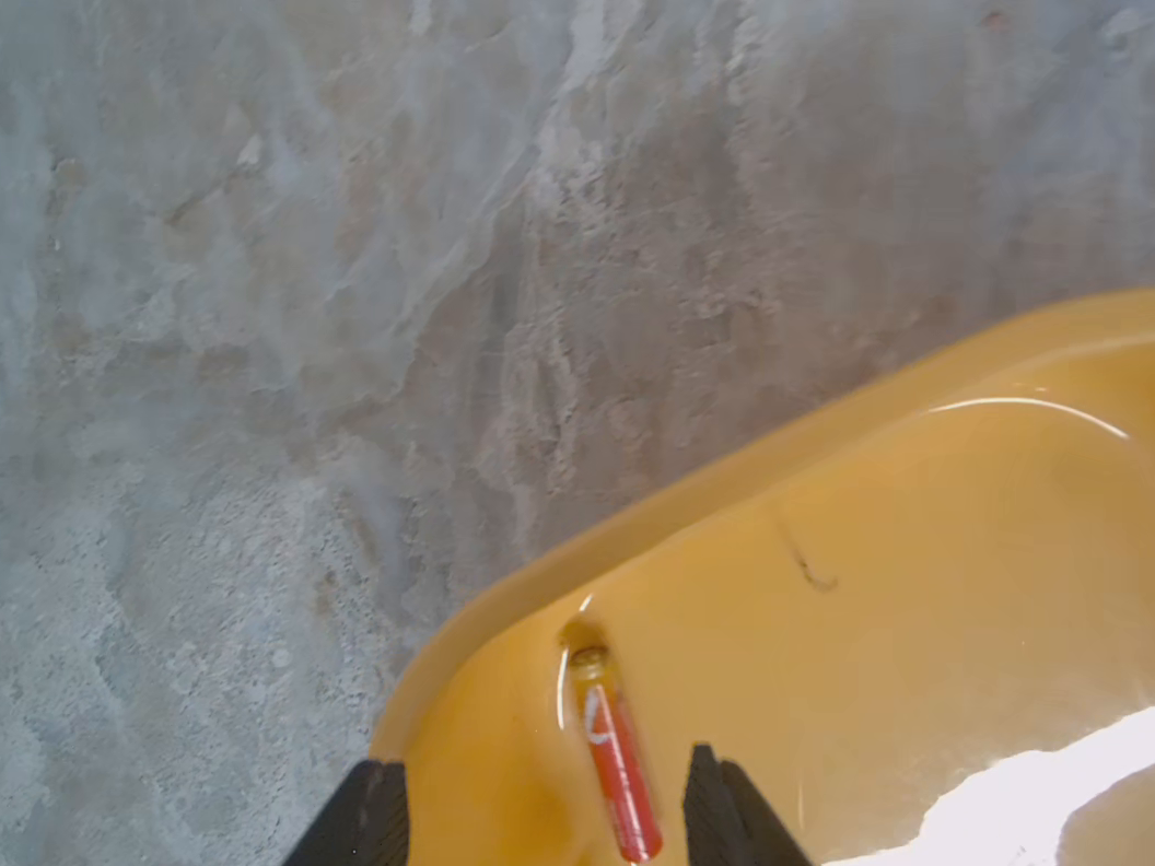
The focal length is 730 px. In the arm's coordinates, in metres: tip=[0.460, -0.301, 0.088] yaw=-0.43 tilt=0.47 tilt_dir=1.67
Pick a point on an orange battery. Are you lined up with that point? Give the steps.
Orange battery: at (596, 682)
Going straight down, the gripper lands at: (629, 593)
Error right in the image ≈ -0.007 m
Error up in the image ≈ -0.019 m
Image right, in the arm's axes = (cos(yaw), sin(yaw)) = (cos(-0.43), sin(-0.43)) = (0.909, -0.417)
Image up, in the arm's axes = (-sin(yaw), cos(yaw)) = (0.417, 0.909)
Move = error right × image right + error up × image up = -0.007 × (0.909, -0.417) + (-0.019) × (0.417, 0.909) = (-0.014, -0.014) m
New position = tip + move = (0.460, -0.301) + (-0.014, -0.014) = (0.446, -0.315) m
Distance to move = √((-0.014)² + (-0.014)²) = 0.01980 m
Lined up (within 0.02 m)? 0.01980 < 0.02, so yes
